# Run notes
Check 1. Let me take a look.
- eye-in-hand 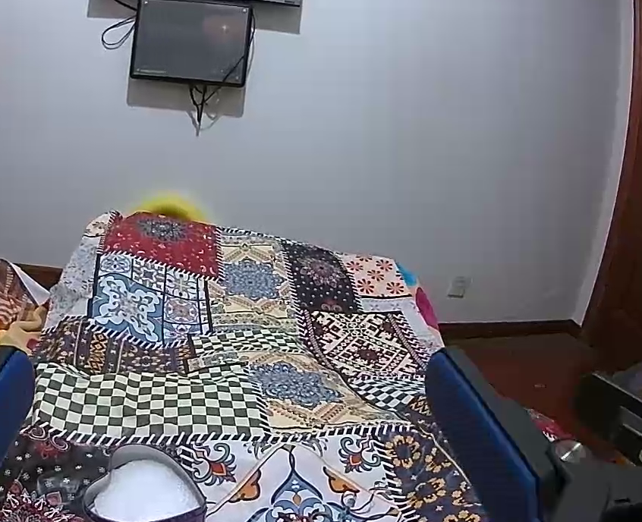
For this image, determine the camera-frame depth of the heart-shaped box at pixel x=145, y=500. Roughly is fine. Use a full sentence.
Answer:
From the look of it, the heart-shaped box at pixel x=145, y=500 is 334 millimeters from the camera.
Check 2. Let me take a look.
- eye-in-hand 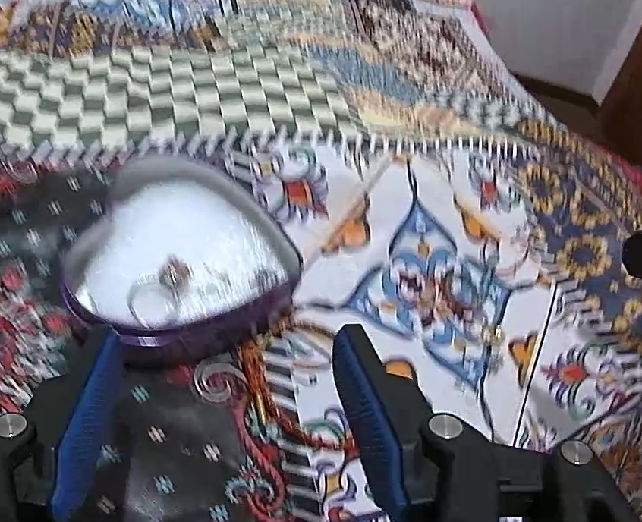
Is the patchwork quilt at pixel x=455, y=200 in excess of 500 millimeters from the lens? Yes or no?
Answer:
no
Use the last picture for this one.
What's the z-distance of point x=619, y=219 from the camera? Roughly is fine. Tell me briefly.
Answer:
The scene depth at point x=619, y=219 is 291 millimeters.
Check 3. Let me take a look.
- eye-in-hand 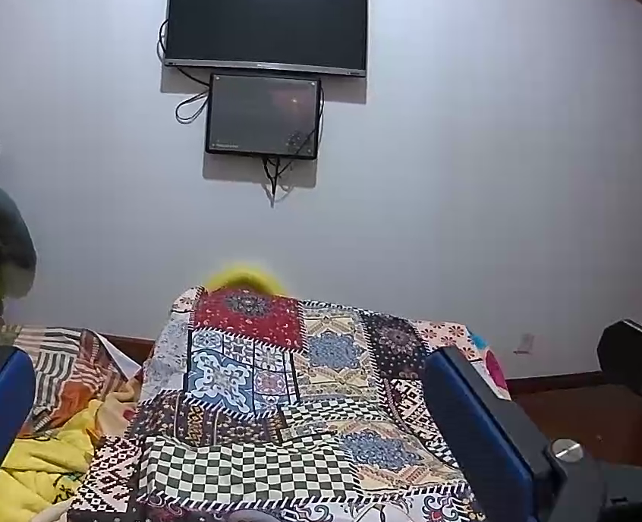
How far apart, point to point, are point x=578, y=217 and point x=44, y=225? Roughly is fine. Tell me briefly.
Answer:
The distance from point x=578, y=217 to point x=44, y=225 is 2274 millimeters.
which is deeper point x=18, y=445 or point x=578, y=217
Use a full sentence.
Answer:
Looking at point x=18, y=445 and point x=578, y=217, the one further back is point x=578, y=217.
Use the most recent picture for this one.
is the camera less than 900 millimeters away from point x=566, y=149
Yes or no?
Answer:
no
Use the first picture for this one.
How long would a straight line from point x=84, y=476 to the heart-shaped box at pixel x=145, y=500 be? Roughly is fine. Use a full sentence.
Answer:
As the crow flies, point x=84, y=476 to the heart-shaped box at pixel x=145, y=500 is 72 millimeters.
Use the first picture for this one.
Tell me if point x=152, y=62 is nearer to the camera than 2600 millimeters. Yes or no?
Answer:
yes
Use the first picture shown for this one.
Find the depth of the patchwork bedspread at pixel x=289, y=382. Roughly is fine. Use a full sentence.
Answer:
The photo places the patchwork bedspread at pixel x=289, y=382 at a depth of 577 millimeters.
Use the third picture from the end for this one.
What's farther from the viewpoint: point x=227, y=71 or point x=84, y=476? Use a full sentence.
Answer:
Looking at point x=227, y=71 and point x=84, y=476, the one further back is point x=227, y=71.
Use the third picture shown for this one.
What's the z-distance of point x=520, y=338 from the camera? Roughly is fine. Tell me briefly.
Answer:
Point x=520, y=338 lies at roughly 1964 millimeters from the camera.
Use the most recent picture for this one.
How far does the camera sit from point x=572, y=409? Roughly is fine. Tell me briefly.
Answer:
The range from the camera to point x=572, y=409 is 1873 millimeters.
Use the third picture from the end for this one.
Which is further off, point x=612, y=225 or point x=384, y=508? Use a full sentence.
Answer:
Of point x=612, y=225 and point x=384, y=508, the one with the larger depth is point x=612, y=225.
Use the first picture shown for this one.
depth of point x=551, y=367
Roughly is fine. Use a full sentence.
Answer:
From where the picture was taken, point x=551, y=367 is about 1974 millimeters away.
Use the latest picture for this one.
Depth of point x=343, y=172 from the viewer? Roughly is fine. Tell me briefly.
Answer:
The camera is separated from point x=343, y=172 by 1710 millimeters.
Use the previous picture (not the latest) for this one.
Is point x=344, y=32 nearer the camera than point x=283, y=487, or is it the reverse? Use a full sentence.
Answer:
In the depth comparison of point x=344, y=32 and point x=283, y=487, the closer one is point x=283, y=487.
